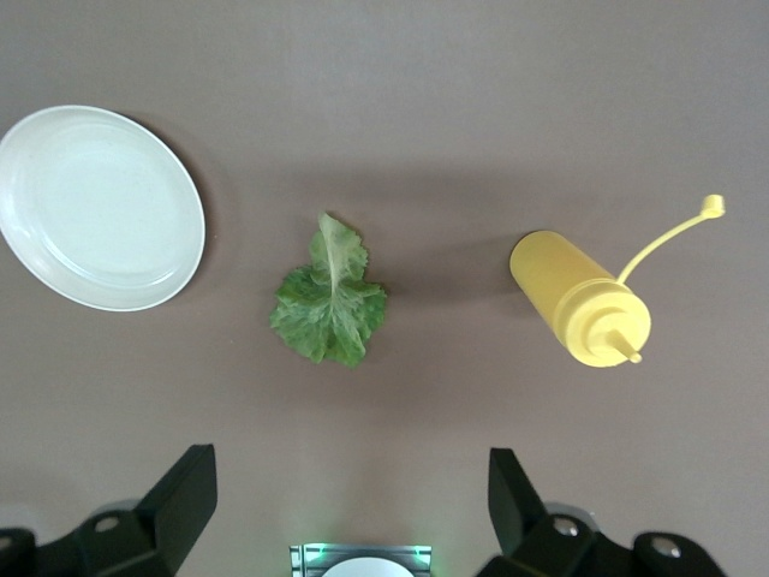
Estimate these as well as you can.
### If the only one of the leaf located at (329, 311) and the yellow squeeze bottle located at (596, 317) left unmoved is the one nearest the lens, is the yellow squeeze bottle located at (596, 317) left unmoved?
yes

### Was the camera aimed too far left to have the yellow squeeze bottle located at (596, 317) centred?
yes

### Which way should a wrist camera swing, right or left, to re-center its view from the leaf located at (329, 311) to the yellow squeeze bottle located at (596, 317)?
right

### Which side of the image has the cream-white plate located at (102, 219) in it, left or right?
left

